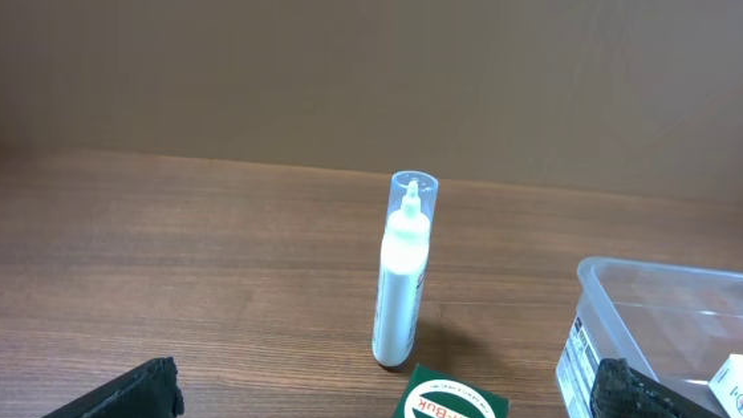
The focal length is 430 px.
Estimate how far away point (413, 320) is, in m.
0.304
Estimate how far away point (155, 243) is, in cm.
42.7
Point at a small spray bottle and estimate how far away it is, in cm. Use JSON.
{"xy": [411, 199], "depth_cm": 27.1}
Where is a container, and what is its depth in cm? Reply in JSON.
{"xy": [669, 317], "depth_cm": 30.8}
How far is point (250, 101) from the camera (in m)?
0.578
